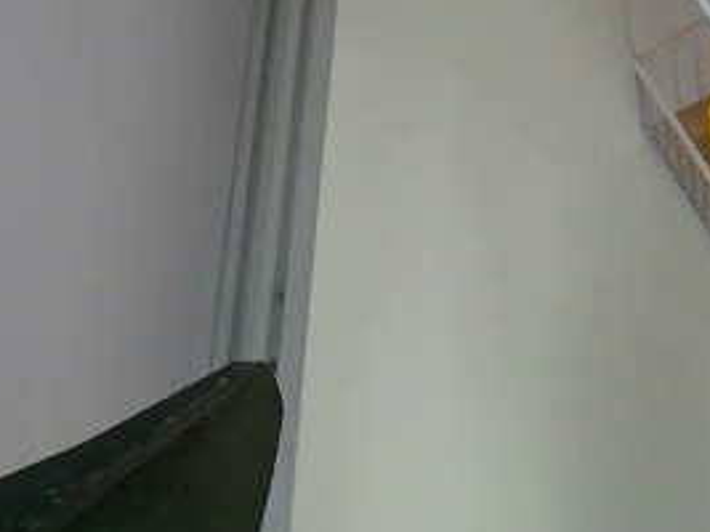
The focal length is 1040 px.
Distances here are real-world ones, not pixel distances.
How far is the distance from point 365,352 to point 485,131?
0.148 m

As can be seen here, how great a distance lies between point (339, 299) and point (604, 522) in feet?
0.652

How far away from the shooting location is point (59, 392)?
542 mm

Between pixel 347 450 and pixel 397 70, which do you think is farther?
pixel 397 70

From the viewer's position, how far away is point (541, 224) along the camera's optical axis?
58.2 cm

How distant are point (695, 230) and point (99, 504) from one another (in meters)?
0.494

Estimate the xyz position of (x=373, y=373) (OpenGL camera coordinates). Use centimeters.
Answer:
(1.2, -5.9, -58.5)

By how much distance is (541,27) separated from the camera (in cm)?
62.9

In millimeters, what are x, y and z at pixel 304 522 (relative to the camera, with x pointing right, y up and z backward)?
(-25, -136, -569)

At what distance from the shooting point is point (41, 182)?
0.536 metres

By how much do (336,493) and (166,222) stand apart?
19.1 centimetres

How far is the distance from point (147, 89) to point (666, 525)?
0.378m

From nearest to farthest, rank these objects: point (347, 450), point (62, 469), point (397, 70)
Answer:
point (62, 469) → point (347, 450) → point (397, 70)

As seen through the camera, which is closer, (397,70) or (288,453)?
(288,453)

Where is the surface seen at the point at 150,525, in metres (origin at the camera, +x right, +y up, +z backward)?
(-0.020, -0.027, -0.113)

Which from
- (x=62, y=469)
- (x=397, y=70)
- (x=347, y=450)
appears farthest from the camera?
(x=397, y=70)

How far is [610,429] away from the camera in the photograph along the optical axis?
0.527 m

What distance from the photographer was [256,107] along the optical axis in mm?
710

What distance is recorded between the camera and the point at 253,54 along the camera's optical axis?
726 millimetres

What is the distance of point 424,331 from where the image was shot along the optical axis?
58.4 centimetres

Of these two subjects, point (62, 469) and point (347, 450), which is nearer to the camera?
point (62, 469)

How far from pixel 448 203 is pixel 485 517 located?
18.2 cm

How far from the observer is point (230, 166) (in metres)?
0.710
